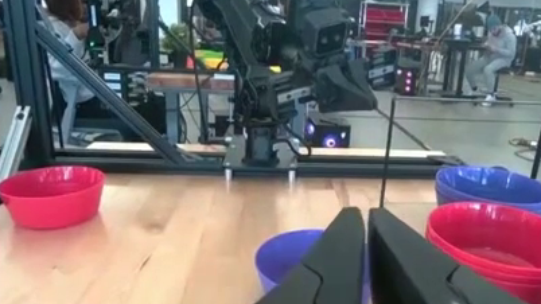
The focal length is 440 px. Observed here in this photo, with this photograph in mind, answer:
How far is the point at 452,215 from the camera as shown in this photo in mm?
407

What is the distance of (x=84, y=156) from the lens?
91.8cm

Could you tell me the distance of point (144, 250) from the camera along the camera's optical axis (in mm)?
585

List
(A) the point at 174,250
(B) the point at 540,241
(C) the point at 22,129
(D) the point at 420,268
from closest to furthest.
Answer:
(D) the point at 420,268, (B) the point at 540,241, (A) the point at 174,250, (C) the point at 22,129

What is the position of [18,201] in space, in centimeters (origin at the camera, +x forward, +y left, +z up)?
(62.5, 33.1, -6.6)

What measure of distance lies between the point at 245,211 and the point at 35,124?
1.422 feet

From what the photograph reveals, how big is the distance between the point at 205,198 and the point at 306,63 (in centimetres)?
31.1

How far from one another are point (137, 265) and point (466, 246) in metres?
0.38

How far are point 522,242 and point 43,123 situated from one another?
0.81 meters

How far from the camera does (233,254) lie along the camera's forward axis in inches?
22.16

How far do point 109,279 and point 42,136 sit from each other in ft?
1.45

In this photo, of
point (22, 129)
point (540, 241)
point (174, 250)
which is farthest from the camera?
point (22, 129)

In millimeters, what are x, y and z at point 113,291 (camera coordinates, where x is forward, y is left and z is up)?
(495, 168, -152)

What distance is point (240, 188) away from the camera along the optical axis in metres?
0.80

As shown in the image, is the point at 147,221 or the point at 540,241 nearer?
the point at 540,241

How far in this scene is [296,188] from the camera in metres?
0.79

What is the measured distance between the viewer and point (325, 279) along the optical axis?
0.221 ft

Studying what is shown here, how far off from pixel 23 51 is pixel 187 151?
1.070 feet

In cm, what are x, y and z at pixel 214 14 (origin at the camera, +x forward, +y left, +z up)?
(77.6, 9.2, 23.5)

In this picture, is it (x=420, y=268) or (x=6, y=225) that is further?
(x=6, y=225)

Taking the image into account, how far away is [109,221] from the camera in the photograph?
0.68 metres

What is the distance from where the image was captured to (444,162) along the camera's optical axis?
0.87m

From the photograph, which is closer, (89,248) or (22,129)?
(89,248)
